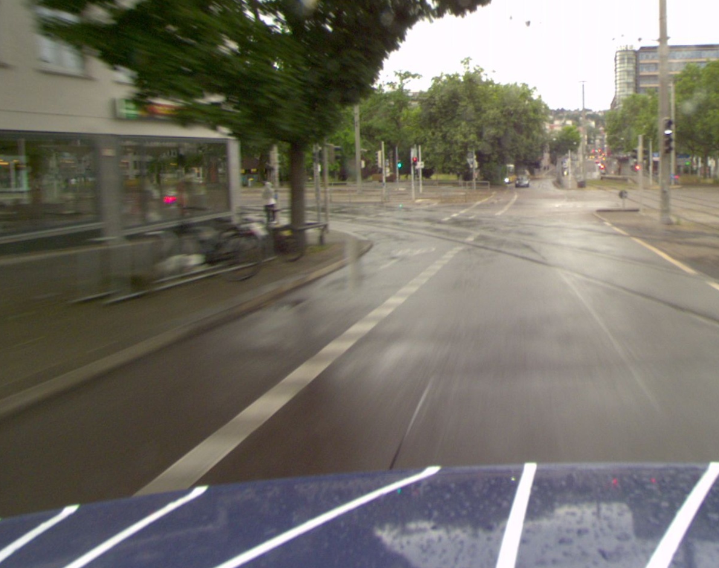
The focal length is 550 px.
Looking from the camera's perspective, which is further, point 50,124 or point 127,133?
point 127,133

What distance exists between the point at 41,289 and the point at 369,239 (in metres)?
8.52

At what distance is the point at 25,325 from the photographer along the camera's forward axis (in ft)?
26.2

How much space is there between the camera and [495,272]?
9830mm

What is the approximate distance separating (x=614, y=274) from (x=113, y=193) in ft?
41.1

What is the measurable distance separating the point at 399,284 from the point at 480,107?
57.6 m

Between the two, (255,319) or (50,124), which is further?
(50,124)

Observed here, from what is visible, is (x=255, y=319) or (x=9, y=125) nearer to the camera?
(x=255, y=319)

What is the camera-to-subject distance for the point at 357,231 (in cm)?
2070

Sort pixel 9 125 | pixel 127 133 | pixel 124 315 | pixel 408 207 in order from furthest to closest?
pixel 408 207 → pixel 127 133 → pixel 9 125 → pixel 124 315

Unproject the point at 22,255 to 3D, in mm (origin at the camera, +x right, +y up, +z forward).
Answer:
(-6508, 768, 14078)

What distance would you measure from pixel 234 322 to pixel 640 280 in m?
5.63

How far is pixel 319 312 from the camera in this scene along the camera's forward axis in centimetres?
809

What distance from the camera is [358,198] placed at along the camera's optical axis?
42.2m

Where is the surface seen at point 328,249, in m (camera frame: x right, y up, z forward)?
(-0.56, 0.82, 13.77)

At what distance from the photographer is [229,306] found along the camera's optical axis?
8.35m

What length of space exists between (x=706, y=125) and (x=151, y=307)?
6102 centimetres

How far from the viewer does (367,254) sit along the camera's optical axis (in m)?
13.4

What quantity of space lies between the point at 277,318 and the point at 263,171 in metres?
72.1

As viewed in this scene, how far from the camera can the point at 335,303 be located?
8.63m

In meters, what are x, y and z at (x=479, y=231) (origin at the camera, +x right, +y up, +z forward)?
(3.85, 1.57, 17.37)

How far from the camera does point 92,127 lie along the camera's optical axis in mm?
15140

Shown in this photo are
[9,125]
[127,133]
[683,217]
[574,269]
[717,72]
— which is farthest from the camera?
[717,72]
